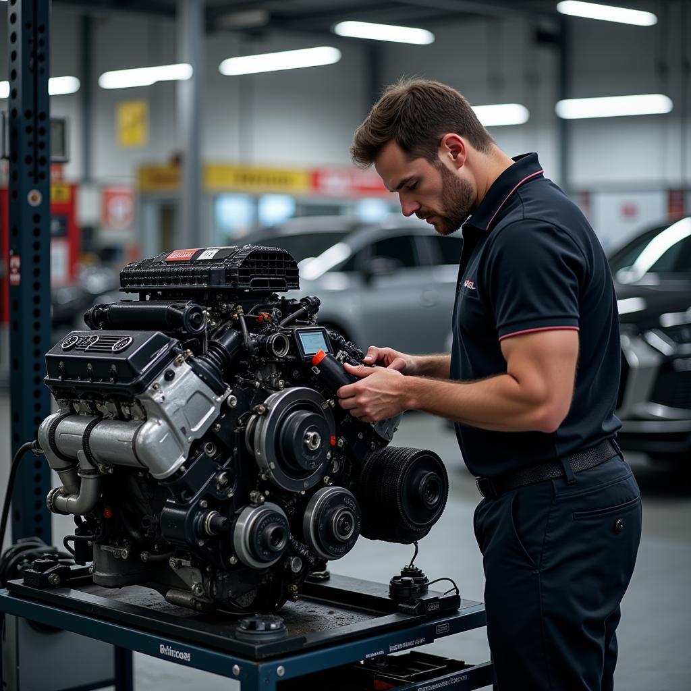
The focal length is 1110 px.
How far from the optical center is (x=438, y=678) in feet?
8.29

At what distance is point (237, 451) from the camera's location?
2.40 m

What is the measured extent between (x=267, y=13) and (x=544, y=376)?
54.7 ft

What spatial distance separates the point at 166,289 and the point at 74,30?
18.7 metres

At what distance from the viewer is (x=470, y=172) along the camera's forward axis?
7.99 feet

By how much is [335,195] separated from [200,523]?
1728 centimetres

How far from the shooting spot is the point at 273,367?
8.23 ft

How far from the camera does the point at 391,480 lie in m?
2.57

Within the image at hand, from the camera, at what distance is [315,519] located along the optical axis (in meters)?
2.44

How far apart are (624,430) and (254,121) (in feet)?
54.7

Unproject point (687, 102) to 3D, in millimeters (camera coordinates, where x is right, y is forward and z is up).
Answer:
(5823, 18859, 4125)

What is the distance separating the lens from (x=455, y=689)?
8.41 feet

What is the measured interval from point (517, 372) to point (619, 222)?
18.8 metres

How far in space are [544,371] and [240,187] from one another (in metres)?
15.4

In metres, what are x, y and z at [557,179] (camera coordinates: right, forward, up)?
(3.88, 20.27, 3.03)

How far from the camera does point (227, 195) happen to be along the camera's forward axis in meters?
17.0

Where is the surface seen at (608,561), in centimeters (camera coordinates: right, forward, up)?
(55, 233, -45)

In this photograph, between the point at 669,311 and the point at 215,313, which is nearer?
the point at 215,313

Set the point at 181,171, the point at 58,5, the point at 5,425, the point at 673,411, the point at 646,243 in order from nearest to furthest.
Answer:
the point at 673,411, the point at 646,243, the point at 5,425, the point at 181,171, the point at 58,5

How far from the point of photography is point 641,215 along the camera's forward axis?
19.9 metres

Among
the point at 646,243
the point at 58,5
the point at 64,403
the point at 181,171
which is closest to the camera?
the point at 64,403

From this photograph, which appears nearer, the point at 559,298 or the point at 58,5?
the point at 559,298

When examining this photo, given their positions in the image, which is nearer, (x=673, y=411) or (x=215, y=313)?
(x=215, y=313)
